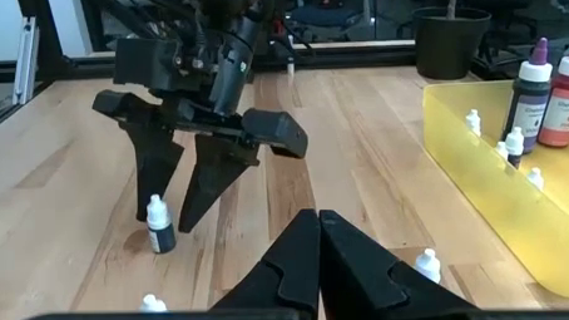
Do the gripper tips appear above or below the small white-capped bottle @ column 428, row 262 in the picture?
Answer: Above.
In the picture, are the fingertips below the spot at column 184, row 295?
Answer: No.
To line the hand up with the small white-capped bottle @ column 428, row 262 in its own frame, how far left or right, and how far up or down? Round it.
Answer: Right 3 in, down 4 in.
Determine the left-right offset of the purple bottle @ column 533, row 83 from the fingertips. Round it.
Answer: Right 10 in.
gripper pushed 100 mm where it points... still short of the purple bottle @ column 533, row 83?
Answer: Yes.
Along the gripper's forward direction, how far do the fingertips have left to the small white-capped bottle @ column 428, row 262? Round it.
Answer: Approx. 5 in.
